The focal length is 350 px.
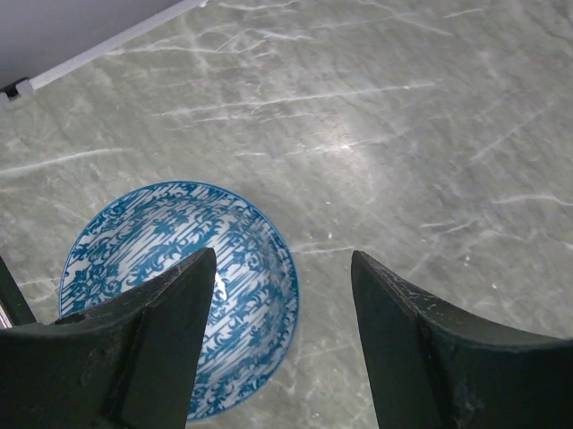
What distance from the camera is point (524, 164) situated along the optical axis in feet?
0.809

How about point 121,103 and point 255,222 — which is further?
point 121,103

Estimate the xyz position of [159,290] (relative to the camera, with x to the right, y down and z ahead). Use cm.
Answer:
(-3.6, 2.1, 10.0)

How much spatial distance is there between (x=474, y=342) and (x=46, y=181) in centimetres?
26.0

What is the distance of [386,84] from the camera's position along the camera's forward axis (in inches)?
9.67

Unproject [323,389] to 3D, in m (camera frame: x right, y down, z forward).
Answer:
(0.025, 0.113, 0.228)

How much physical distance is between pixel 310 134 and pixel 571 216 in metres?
0.194

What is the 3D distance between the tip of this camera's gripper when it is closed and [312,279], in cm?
8.8

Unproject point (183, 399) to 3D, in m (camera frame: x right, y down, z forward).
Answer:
(-0.033, 0.060, 0.114)

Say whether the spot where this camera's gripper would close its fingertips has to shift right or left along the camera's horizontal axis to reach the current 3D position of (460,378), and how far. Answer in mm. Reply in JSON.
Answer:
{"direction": "right", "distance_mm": 26}

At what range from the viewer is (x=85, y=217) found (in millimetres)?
229

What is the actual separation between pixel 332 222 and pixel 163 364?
0.159 m

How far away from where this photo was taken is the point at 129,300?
0.092 metres

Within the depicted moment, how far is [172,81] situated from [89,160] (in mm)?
77

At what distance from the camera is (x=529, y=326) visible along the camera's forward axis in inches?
9.38

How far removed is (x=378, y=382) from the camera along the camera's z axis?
0.106 metres

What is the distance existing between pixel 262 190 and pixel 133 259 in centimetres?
9.1

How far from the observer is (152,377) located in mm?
89

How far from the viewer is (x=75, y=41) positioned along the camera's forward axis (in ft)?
0.824

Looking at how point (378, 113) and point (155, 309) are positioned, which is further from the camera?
point (378, 113)

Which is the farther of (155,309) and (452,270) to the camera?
(452,270)

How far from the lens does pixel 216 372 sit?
0.195 meters

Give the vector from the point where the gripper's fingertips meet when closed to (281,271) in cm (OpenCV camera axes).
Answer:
(-0.3, 1.0, 3.6)

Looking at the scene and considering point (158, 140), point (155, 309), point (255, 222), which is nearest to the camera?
point (155, 309)

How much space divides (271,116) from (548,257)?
21.7 cm

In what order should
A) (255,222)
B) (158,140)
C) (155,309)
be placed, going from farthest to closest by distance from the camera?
1. (158,140)
2. (255,222)
3. (155,309)

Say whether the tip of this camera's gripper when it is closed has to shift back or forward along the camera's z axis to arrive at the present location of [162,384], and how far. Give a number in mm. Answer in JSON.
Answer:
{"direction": "back", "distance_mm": 54}
